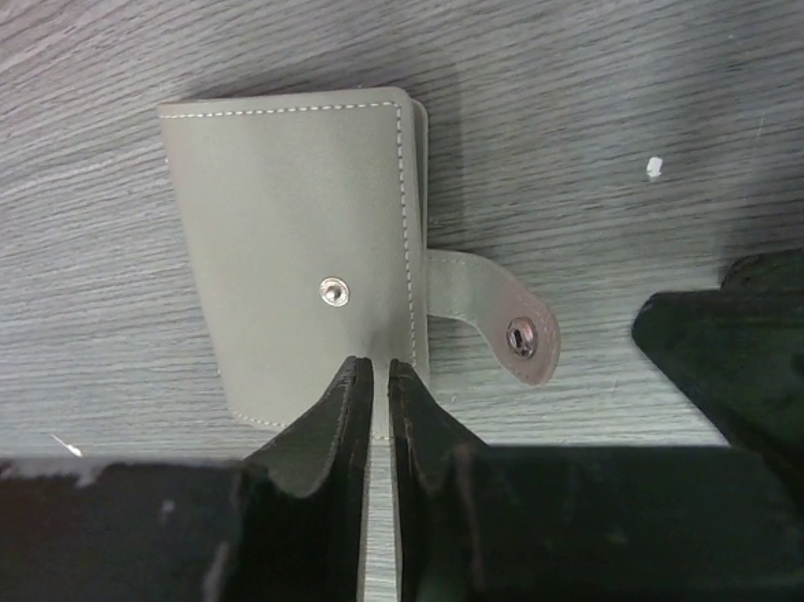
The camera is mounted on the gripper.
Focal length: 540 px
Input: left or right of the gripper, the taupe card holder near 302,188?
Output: left
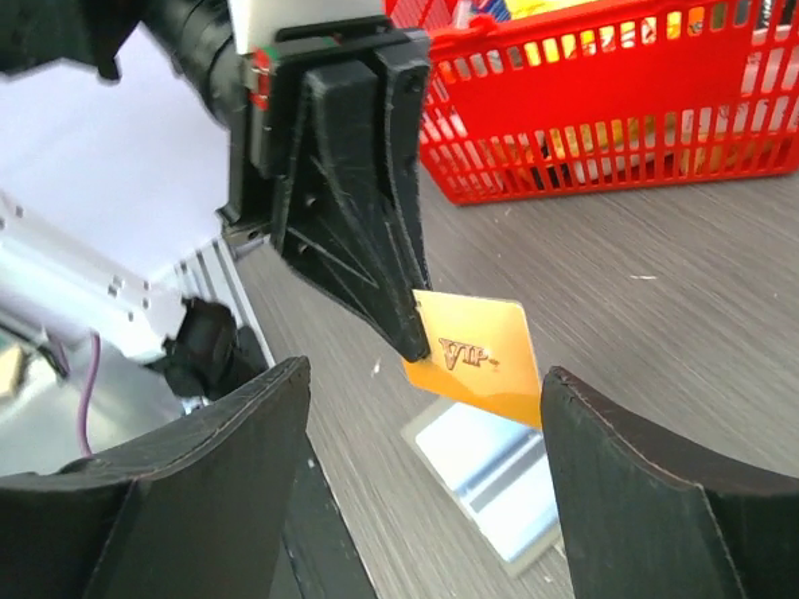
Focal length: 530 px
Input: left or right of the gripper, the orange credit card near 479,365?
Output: right
